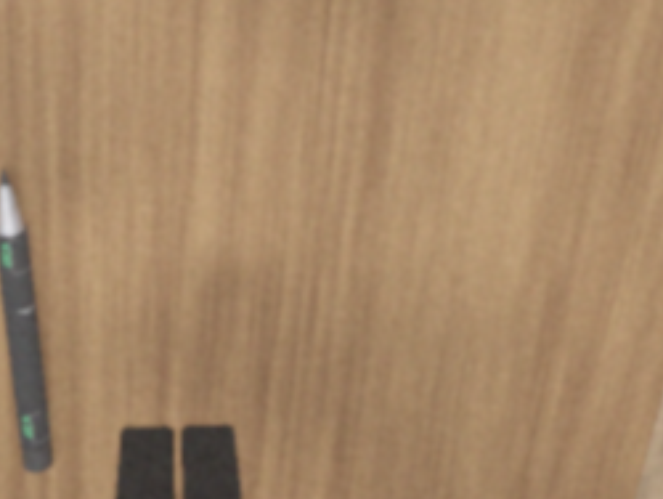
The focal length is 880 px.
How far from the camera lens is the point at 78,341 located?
0.811 ft

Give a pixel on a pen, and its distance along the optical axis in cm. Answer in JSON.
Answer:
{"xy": [22, 330], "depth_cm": 23.2}

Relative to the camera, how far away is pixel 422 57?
0.230 meters

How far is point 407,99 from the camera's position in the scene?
9.21 inches

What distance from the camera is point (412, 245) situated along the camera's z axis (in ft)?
0.833

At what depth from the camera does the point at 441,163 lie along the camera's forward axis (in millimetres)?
244

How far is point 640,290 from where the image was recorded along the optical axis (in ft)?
0.901

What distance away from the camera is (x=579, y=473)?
30.2cm

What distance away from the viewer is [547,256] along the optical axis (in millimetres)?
264
